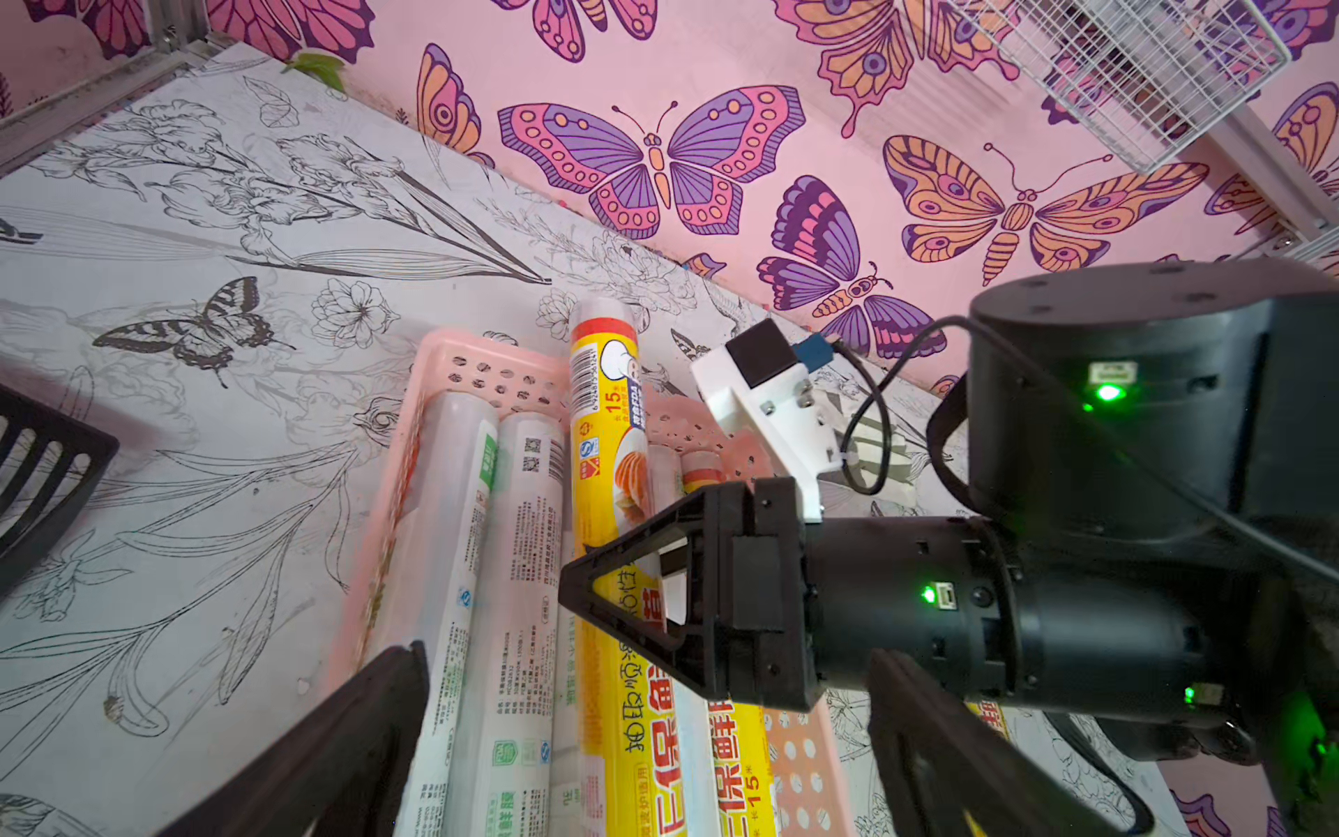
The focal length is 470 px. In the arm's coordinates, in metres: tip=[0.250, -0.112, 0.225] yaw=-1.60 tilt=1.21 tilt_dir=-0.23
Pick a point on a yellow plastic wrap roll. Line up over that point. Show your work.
Yellow plastic wrap roll: pixel (630, 727)
Going straight down, the gripper lands at: (473, 757)
Gap right in the image: about 0.047 m
Gap up in the image: about 0.006 m
Image right, in the arm's axes = (cos(yaw), sin(yaw)) = (cos(-1.60), sin(-1.60)) = (-0.029, -1.000)
Image up, in the arm's axes = (-sin(yaw), cos(yaw)) = (1.000, -0.029)
Move = gap right * image right + gap up * image up = 0.047 * (-0.029, -1.000) + 0.006 * (1.000, -0.029) = (0.005, -0.047) m
Goal = tip + move = (0.250, -0.112) + (0.005, -0.047) = (0.255, -0.159) m
Length of the move = sqrt(0.005^2 + (-0.047)^2) = 0.047 m
Lined up to begin with (within 0.02 m)? 0.047 >= 0.02, so no
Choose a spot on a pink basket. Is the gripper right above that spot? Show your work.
Pink basket: pixel (471, 364)
Going straight down, the gripper lands at: (473, 757)
Gap right in the image: about -0.048 m
Gap up in the image: about 0.186 m
Image right, in the arm's axes = (cos(yaw), sin(yaw)) = (cos(-1.60), sin(-1.60)) = (-0.029, -1.000)
Image up, in the arm's axes = (-sin(yaw), cos(yaw)) = (1.000, -0.029)
Move = gap right * image right + gap up * image up = -0.048 * (-0.029, -1.000) + 0.186 * (1.000, -0.029) = (0.187, 0.043) m
Goal = tip + move = (0.250, -0.112) + (0.187, 0.043) = (0.437, -0.069) m
Length of the move = sqrt(0.187^2 + 0.043^2) = 0.192 m
Lined up (within 0.02 m)? 0.192 >= 0.02, so no
